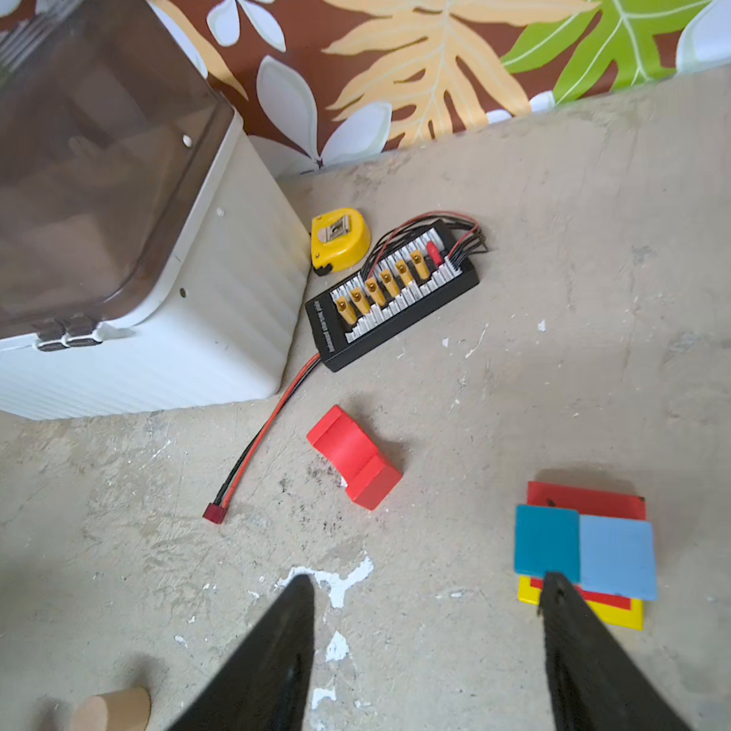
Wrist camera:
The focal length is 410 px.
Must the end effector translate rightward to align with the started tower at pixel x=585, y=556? yes
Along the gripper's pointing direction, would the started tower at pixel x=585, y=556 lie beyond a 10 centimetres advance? no
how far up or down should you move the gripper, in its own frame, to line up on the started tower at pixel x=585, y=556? down by 6.9 centimetres
